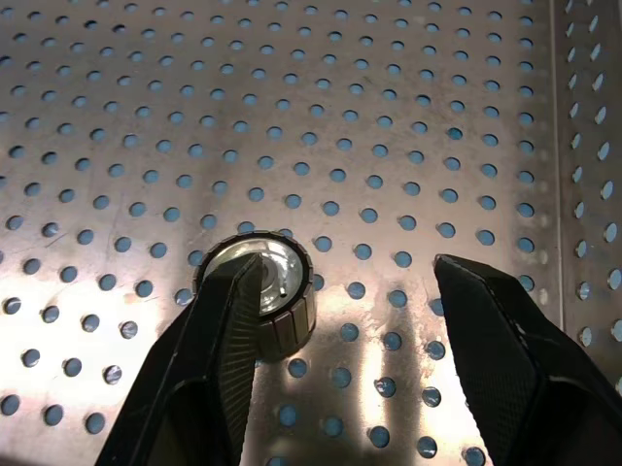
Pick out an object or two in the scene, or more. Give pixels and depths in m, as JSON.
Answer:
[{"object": "roller", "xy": [267, 302], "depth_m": 0.127}]

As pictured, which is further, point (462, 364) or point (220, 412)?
point (462, 364)

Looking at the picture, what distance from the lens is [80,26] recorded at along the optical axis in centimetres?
21.9

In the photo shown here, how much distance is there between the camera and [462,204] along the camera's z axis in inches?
6.71

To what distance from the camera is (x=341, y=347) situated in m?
0.147

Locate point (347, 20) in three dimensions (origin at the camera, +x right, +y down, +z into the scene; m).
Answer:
(0.025, -0.121, 0.215)

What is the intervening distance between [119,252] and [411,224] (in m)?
0.128

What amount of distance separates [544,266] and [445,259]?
0.300ft

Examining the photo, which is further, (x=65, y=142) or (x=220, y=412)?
(x=65, y=142)

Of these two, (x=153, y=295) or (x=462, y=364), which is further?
(x=153, y=295)

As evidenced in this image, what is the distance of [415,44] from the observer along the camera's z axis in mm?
208

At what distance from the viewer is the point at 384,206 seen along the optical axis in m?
0.171

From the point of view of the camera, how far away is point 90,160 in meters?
0.184

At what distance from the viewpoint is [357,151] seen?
0.183 metres

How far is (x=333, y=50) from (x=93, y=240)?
0.155 meters

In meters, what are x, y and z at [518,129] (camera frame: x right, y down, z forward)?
(0.105, -0.051, 0.185)

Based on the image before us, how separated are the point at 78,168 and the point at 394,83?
16.3cm

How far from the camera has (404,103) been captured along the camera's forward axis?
19.3 centimetres
